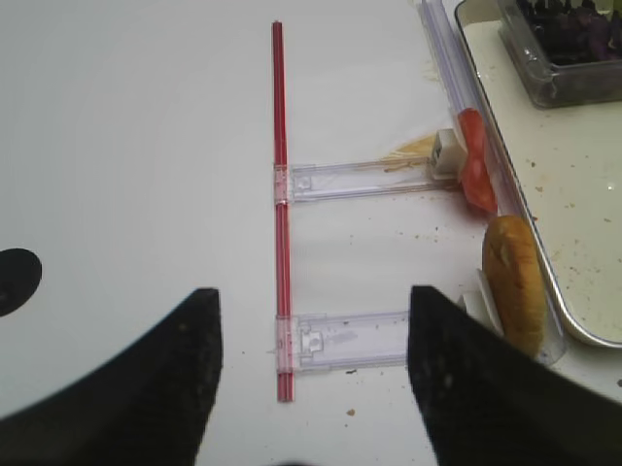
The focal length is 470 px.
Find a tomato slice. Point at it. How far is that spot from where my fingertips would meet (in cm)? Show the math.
Where the fingertips would meet: at (316, 320), depth ≈ 12.1 cm
Tomato slice: at (473, 175), depth ≈ 35.0 cm
Ahead = object depth − fingertip depth = 35.0 − 12.1 = 22.9 cm
Right of the fingertips ≈ 11.8 cm
Down from the fingertips ≈ -5.4 cm
Total distance = √(ahead² + right² + down²) = √(22.9² + 11.8² + (-5.4)²) = 26.3 cm
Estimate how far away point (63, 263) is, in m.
0.38
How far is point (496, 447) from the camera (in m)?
0.07
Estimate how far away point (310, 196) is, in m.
0.40
